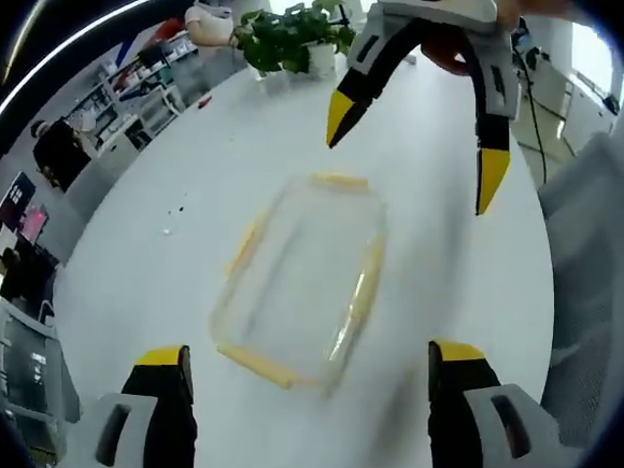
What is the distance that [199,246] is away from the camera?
0.308 metres

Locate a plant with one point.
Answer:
[289,36]

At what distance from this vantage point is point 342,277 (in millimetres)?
236

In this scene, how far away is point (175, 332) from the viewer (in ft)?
0.785

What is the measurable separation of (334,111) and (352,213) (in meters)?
0.140

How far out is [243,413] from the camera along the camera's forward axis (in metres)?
0.172

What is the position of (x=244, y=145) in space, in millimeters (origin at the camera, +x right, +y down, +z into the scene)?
(-139, -184, 435)

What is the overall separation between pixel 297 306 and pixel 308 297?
1.4 centimetres

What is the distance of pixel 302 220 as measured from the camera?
290 millimetres

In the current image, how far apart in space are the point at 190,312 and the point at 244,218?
150mm

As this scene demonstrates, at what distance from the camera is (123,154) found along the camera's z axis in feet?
5.749

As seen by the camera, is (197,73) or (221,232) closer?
(221,232)

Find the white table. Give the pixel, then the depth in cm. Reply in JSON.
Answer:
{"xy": [175, 294], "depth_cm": 27.3}

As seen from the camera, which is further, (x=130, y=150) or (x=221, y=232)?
(x=130, y=150)

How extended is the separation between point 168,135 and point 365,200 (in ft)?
2.640

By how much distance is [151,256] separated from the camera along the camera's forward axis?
328mm

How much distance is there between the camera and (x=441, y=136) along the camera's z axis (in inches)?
12.89

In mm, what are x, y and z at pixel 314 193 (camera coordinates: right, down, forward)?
(4, -56, 311)

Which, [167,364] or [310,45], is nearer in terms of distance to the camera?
[167,364]
